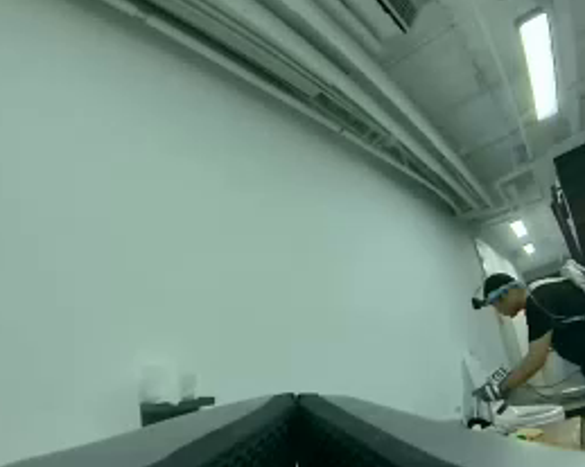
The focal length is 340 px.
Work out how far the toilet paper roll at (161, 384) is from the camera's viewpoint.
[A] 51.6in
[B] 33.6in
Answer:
[B]
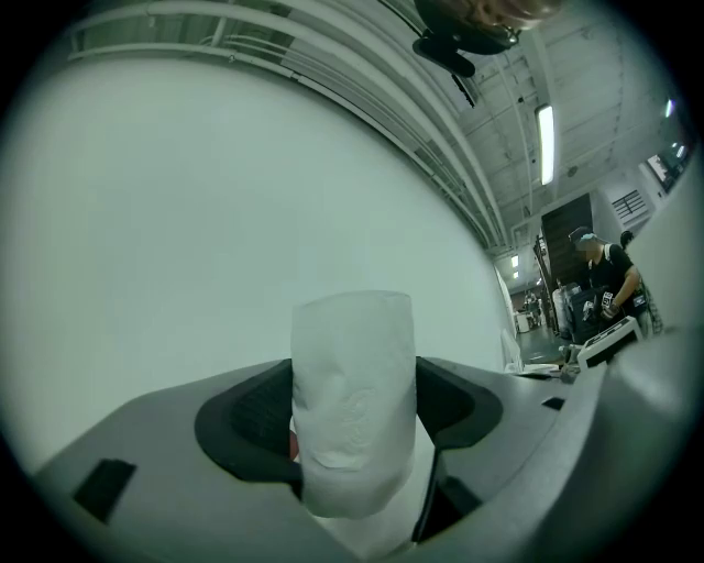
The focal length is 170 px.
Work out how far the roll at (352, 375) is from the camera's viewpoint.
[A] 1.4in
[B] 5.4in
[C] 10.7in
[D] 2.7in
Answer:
[D]
